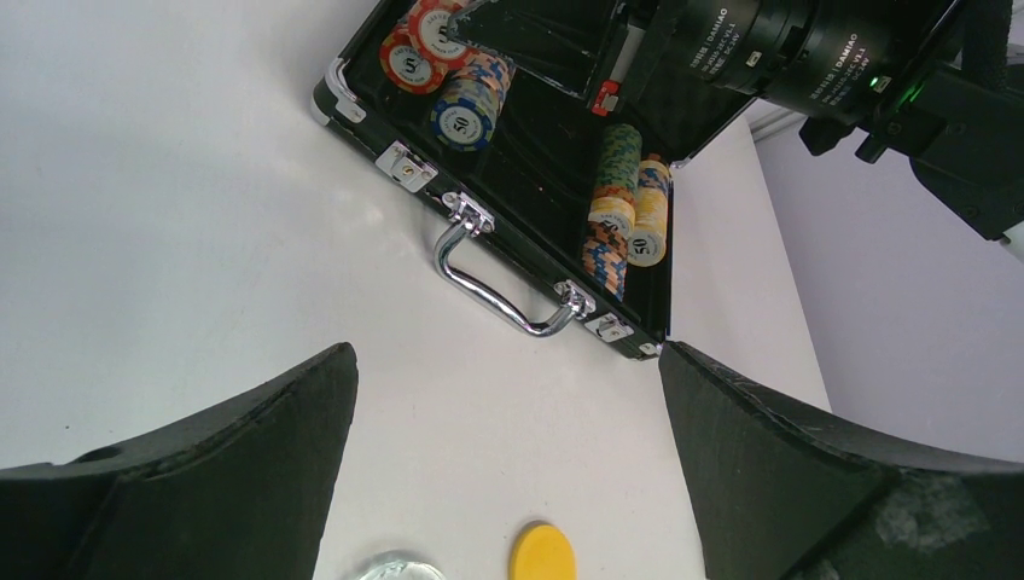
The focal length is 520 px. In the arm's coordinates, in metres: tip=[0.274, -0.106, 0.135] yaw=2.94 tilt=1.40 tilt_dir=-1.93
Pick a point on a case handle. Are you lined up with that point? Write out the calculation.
Case handle: at (471, 218)
Spot straight below the gripper: (315, 424)
Gap right in the image ≈ 0.057 m
Gap up in the image ≈ 0.120 m
Image right, in the arm's axes = (cos(yaw), sin(yaw)) = (cos(2.94), sin(2.94)) = (-0.980, 0.200)
Image up, in the arm's axes = (-sin(yaw), cos(yaw)) = (-0.200, -0.980)
Move = gap right * image right + gap up * image up = 0.057 * (-0.980, 0.200) + 0.120 * (-0.200, -0.980) = (-0.080, -0.106) m
Target = tip + move = (0.274, -0.106) + (-0.080, -0.106) = (0.194, -0.212) m
Distance to move = sqrt((-0.080)^2 + (-0.106)^2) = 0.133 m
Lined up (within 0.02 m)? 0.133 >= 0.02, so no
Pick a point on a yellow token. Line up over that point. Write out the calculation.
Yellow token: at (545, 540)
Spot straight below the gripper: (315, 424)
Gap right in the image ≈ 0.147 m
Gap up in the image ≈ -0.048 m
Image right, in the arm's axes = (cos(yaw), sin(yaw)) = (cos(2.94), sin(2.94)) = (-0.980, 0.200)
Image up, in the arm's axes = (-sin(yaw), cos(yaw)) = (-0.200, -0.980)
Move = gap right * image right + gap up * image up = 0.147 * (-0.980, 0.200) + (-0.048) * (-0.200, -0.980) = (-0.134, 0.076) m
Target = tip + move = (0.274, -0.106) + (-0.134, 0.076) = (0.140, -0.030) m
Distance to move = sqrt((-0.134)^2 + 0.076^2) = 0.154 m
Lined up already (within 0.02 m)? 0.154 >= 0.02, so no
